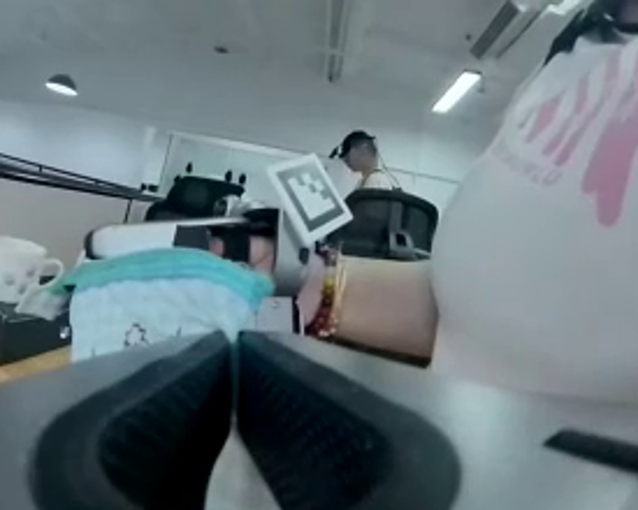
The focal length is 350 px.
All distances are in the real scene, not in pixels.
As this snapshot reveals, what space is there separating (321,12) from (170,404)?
14.582 ft

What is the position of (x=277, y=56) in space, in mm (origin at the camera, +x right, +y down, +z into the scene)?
(-522, -2926, 4614)

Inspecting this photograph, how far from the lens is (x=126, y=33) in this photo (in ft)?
12.85

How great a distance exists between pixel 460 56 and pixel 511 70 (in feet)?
2.13

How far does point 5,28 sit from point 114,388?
6586 mm

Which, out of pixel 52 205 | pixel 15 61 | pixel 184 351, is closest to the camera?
pixel 184 351

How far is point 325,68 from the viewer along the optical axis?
4.82 meters

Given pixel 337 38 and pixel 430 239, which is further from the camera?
pixel 337 38

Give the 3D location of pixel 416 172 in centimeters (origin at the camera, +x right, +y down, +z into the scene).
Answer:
(151.5, -120.3, 532.5)

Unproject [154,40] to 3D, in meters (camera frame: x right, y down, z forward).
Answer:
(-2.379, -3.166, 4.119)

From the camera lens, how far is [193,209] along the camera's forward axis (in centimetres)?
139.0

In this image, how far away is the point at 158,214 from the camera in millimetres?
1364

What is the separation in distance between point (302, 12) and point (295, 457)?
4.46 metres

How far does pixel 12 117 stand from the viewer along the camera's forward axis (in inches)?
157.39

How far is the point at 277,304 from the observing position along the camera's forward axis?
251 mm

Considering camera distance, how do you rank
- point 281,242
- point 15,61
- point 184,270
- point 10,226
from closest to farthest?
point 184,270
point 281,242
point 10,226
point 15,61

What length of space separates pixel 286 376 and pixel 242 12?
459.2cm

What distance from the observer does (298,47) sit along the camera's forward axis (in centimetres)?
432.9

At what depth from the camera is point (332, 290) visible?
290 mm

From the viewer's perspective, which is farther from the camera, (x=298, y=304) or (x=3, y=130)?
(x=3, y=130)

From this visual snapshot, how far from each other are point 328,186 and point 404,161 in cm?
533.7

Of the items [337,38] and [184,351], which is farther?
[337,38]

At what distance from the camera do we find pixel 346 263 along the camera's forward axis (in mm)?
309
